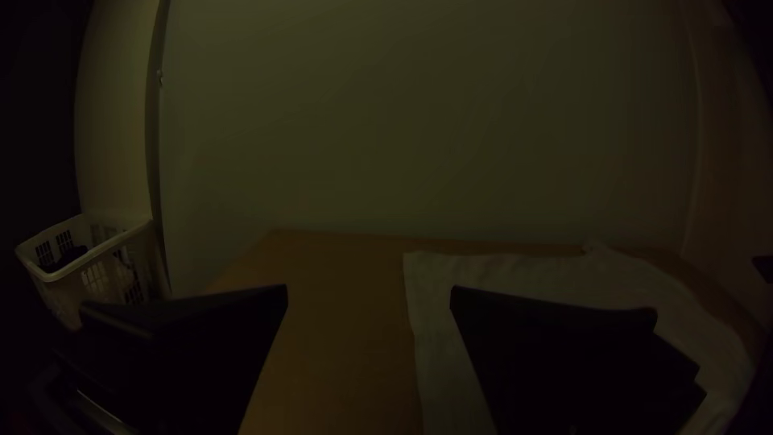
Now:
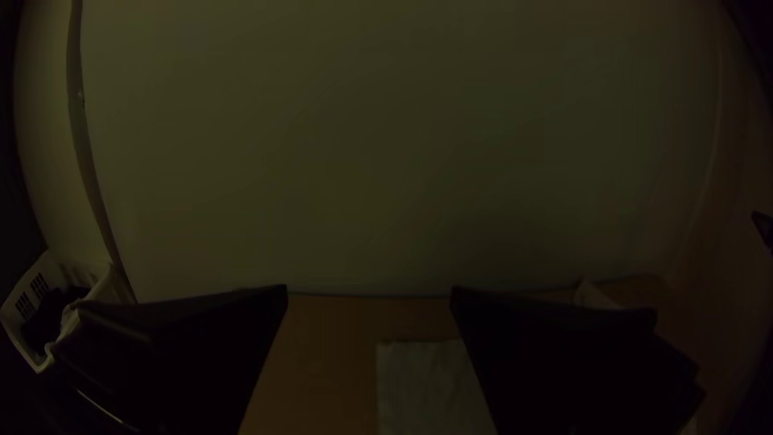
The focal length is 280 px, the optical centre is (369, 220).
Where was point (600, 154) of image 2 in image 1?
[581, 112]
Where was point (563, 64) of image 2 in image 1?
[535, 41]
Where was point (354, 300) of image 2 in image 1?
[382, 232]
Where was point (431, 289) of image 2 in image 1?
[451, 228]
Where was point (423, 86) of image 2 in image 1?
[434, 55]
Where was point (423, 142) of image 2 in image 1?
[436, 93]
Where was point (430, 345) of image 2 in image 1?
[452, 257]
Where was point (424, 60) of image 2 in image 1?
[433, 38]
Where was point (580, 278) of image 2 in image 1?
[588, 236]
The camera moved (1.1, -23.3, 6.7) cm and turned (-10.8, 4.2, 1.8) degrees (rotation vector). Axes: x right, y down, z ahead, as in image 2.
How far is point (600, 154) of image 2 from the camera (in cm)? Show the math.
Same point in image 1: (581, 112)
Lens distortion: too large to triangulate
Estimated depth ≈ 39.1 cm
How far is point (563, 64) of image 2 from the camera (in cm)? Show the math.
Same point in image 1: (535, 41)
Lens distortion: too large to triangulate
Estimated depth ≈ 31.5 cm
